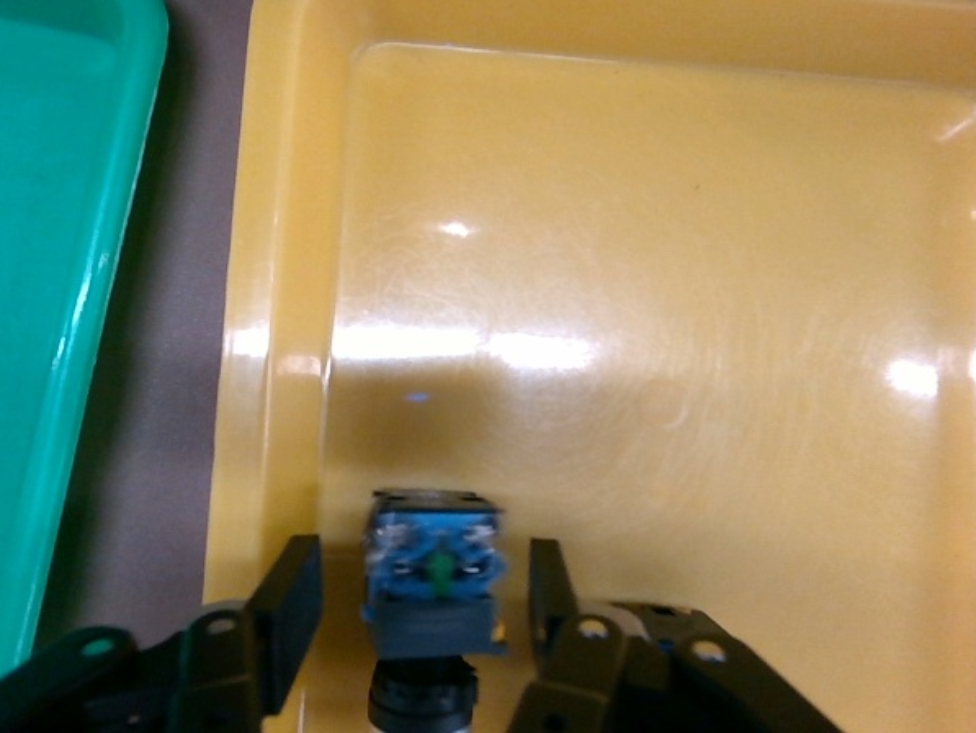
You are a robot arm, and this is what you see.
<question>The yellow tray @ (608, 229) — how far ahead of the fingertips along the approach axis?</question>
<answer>~5.4 centimetres</answer>
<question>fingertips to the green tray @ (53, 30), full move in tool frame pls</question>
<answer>Left: 12.1 centimetres, up: 15.4 centimetres, forward: 5.5 centimetres</answer>
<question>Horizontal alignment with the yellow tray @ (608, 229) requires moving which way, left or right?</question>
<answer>Right</answer>
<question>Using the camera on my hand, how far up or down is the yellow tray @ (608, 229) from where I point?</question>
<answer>Up: 9.1 centimetres</answer>
